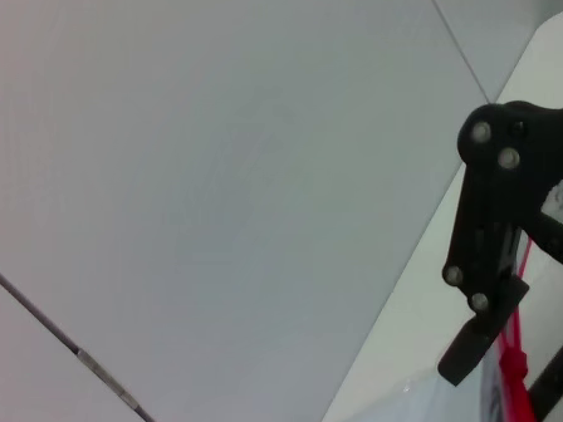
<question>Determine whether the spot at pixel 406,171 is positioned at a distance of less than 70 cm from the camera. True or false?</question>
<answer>True</answer>
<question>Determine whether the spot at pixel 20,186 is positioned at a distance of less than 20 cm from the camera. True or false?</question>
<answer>False</answer>
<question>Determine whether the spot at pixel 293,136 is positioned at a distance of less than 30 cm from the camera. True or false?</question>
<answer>False</answer>
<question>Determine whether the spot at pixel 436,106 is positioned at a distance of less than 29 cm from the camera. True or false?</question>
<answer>False</answer>
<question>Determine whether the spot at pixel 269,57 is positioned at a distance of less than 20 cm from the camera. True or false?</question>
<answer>False</answer>
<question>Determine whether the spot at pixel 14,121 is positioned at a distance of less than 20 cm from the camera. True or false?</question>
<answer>False</answer>
